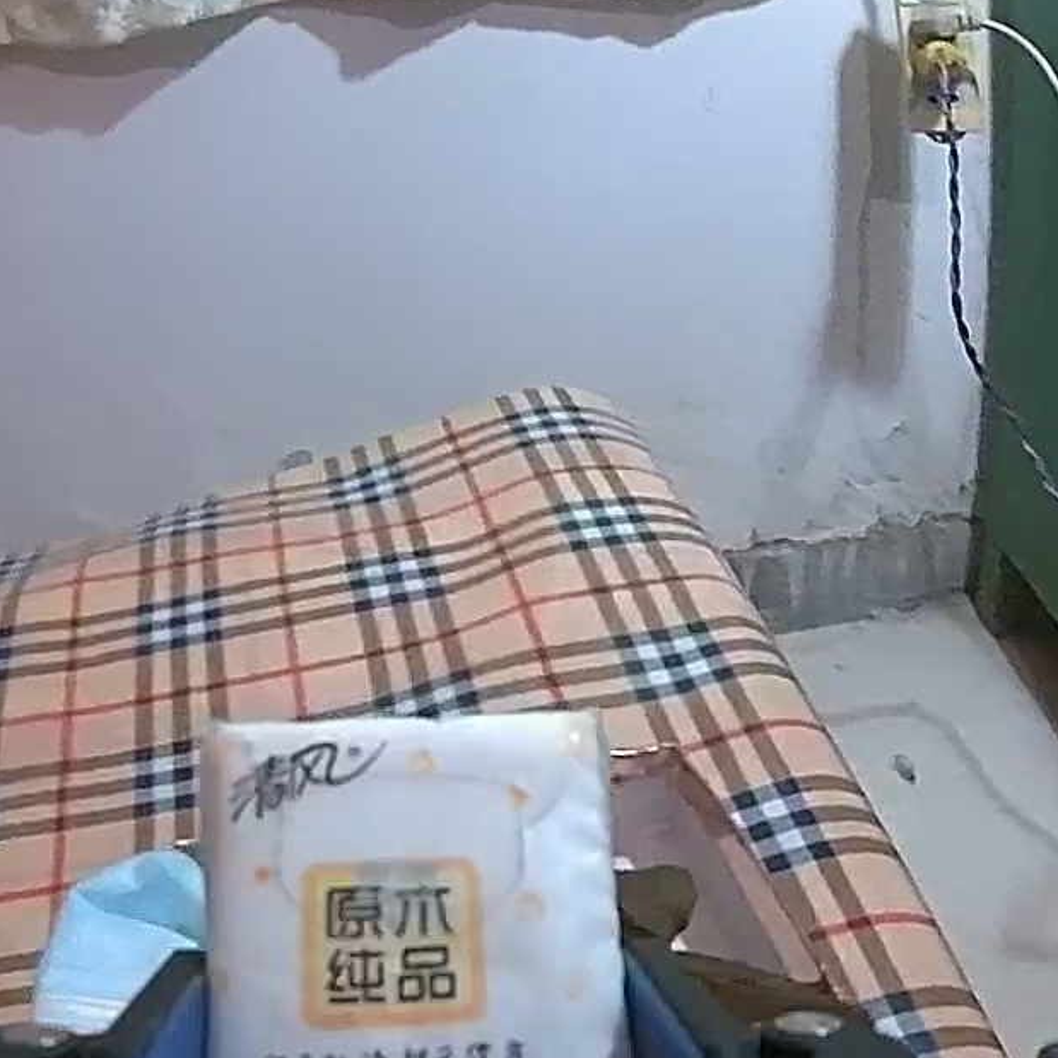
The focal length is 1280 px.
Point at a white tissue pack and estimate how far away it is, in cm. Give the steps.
Location: (419, 1057)
Endpoints: (212, 1005), (623, 1005)
Size in the image = 623 - 212 = 411 px
Physical size: about 4.3 cm
Distance = focal length * physical size / size in the image = 1280 * 4.3 / 411 = 13.4 cm
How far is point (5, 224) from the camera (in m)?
0.967
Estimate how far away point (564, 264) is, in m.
1.032
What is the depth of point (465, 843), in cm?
13.9
